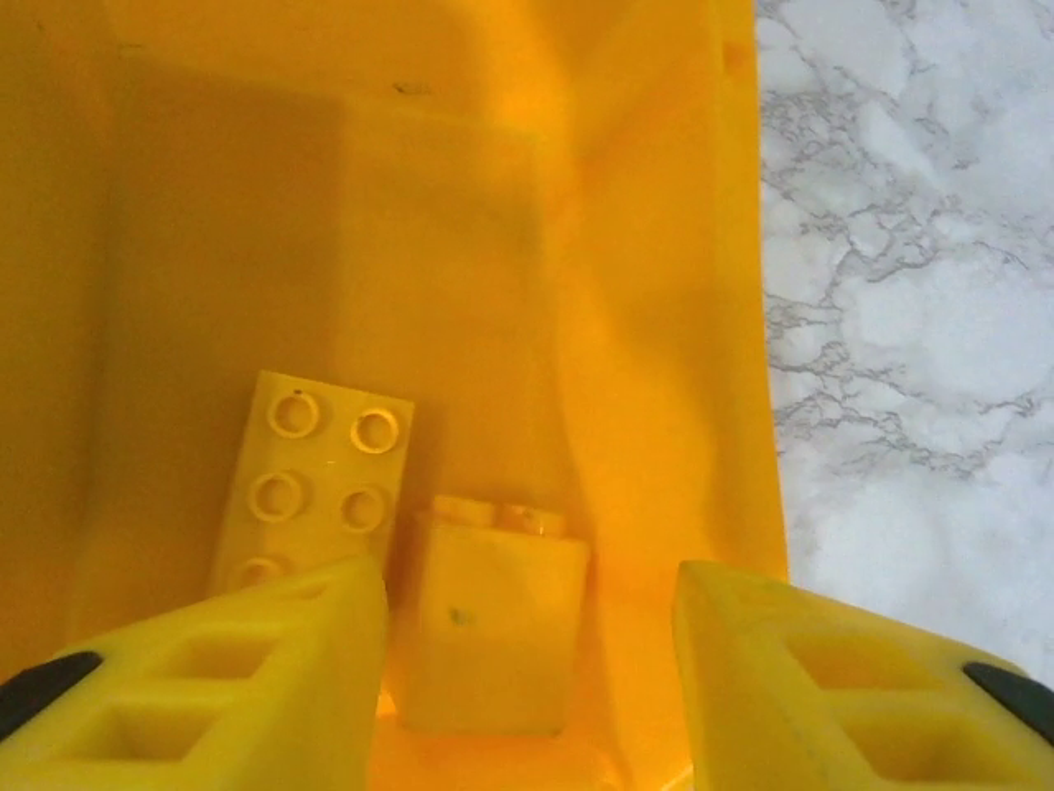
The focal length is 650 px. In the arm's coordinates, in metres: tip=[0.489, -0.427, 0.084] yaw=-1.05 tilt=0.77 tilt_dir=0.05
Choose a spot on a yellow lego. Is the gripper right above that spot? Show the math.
Yellow lego: pixel (317, 482)
Going straight down, the gripper lands at: (465, 568)
Offset right in the image ≈ -0.028 m
Offset up in the image ≈ 0.016 m
Image right, in the arm's axes = (cos(yaw), sin(yaw)) = (cos(-1.05), sin(-1.05)) = (0.498, -0.867)
Image up, in the arm's axes = (-sin(yaw), cos(yaw)) = (0.867, 0.498)
Move = offset right · image right + offset up · image up = -0.028 · (0.498, -0.867) + 0.016 · (0.867, 0.498) = (0.000, 0.032) m
Target = tip + move = (0.489, -0.427) + (0.000, 0.032) = (0.489, -0.395) m
Distance to move = √(0.000² + 0.032²) = 0.032 m
Lined up (within 0.02 m)? 0.032 ≥ 0.02, so no
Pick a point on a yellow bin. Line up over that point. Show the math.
Yellow bin: pixel (473, 210)
Going straight down, the gripper lands at: (465, 568)
Offset right in the image ≈ 0.009 m
Offset up in the image ≈ 0.087 m
Image right, in the arm's axes = (cos(yaw), sin(yaw)) = (cos(-1.05), sin(-1.05)) = (0.498, -0.867)
Image up, in the arm's axes = (-sin(yaw), cos(yaw)) = (0.867, 0.498)
Move = offset right · image right + offset up · image up = 0.009 · (0.498, -0.867) + 0.087 · (0.867, 0.498) = (0.080, 0.036) m
Target = tip + move = (0.489, -0.427) + (0.080, 0.036) = (0.569, -0.391) m
Distance to move = √(0.080² + 0.036²) = 0.088 m
Lined up before the move (within 0.02 m)? 0.088 ≥ 0.02, so no
